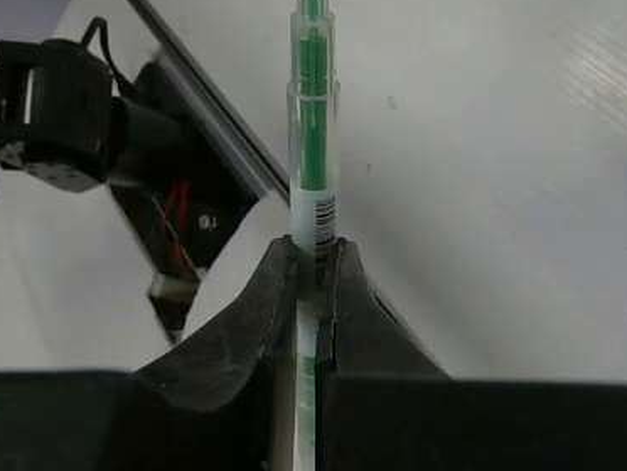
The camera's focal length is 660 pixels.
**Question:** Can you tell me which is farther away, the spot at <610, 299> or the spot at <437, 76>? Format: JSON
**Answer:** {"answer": "spot at <437, 76>"}

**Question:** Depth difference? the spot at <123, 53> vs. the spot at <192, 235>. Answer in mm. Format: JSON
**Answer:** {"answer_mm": 114}

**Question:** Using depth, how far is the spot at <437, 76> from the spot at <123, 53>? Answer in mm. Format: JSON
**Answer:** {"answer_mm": 348}

